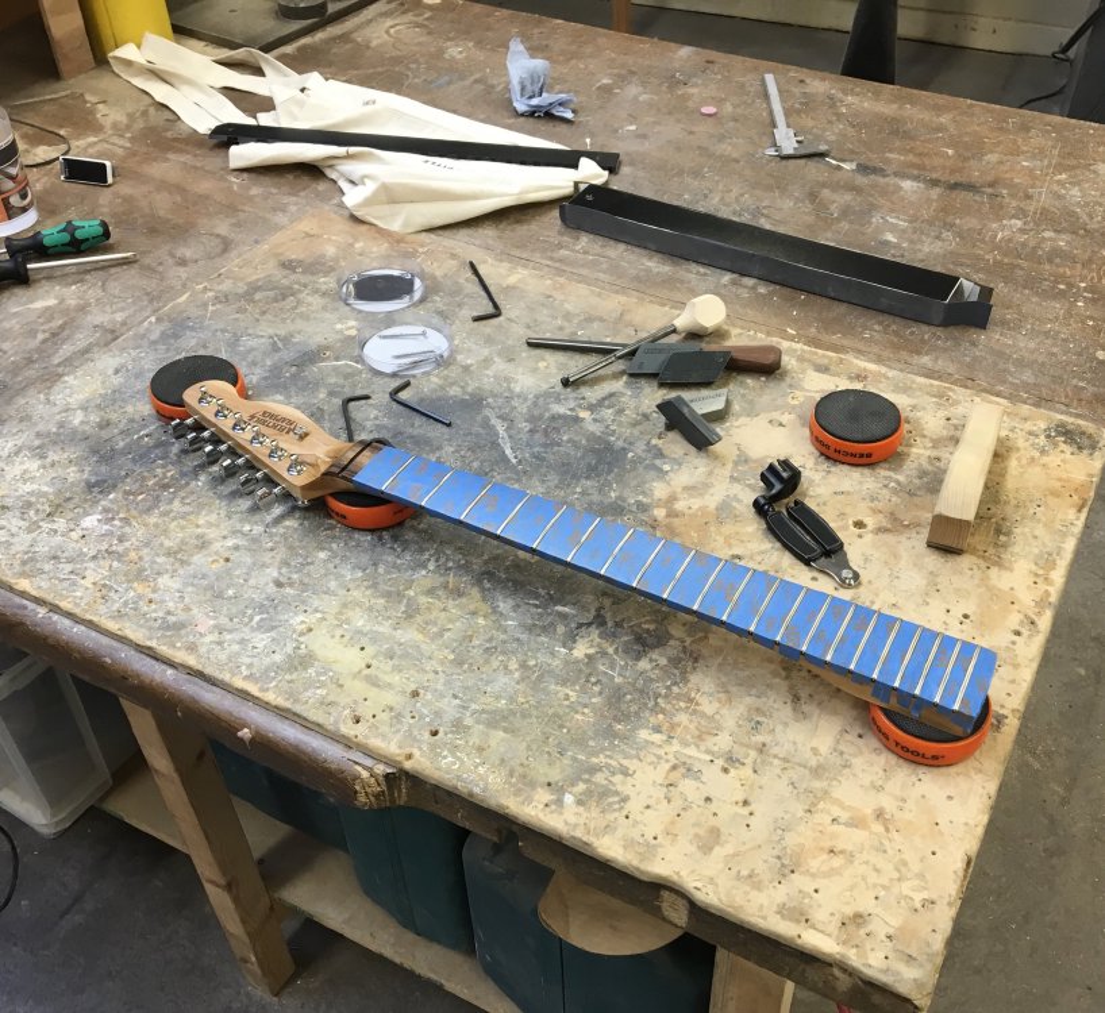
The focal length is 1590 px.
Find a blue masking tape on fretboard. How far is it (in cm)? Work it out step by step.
Location: (711, 588)
Endpoints: (370, 463), (986, 690)
Size in pixels = √((986 - 370)² + (690 - 463)²) = 656 px
Physical size ≈ 44.2 cm
Depth = focal length · physical size / size in pixels = 1590 · 44.2 / 656 = 107.1 cm
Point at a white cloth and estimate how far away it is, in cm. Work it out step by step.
Location: (360, 112)
Endpoints: (112, 60), (603, 181)
Size in pixels = √((603 - 112)² + (181 - 60)²) = 506 px
Physical size ≈ 52.9 cm
Depth = focal length · physical size / size in pixels = 1590 · 52.9 / 506 = 166.2 cm
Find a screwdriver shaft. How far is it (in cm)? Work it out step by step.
Location: (616, 355)
Endpoints: (561, 384), (674, 326)
Size in pixels = √((674 - 561)² + (384 - 326)²) = 127 px
Physical size ≈ 10.3 cm
Depth = focal length · physical size / size in pixels = 1590 · 10.3 / 127 = 129.0 cm
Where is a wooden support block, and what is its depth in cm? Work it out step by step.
Location: (215, 843)
Endpoints: (137, 705), (280, 986)
Size in pixels = √((280 - 137)² + (986 - 705)²) = 315 px
Physical size ≈ 27.6 cm
Depth = focal length · physical size / size in pixels = 1590 · 27.6 / 315 = 139.3 cm
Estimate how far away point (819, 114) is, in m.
1.733
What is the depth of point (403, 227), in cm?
148.5
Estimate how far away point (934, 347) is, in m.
1.383
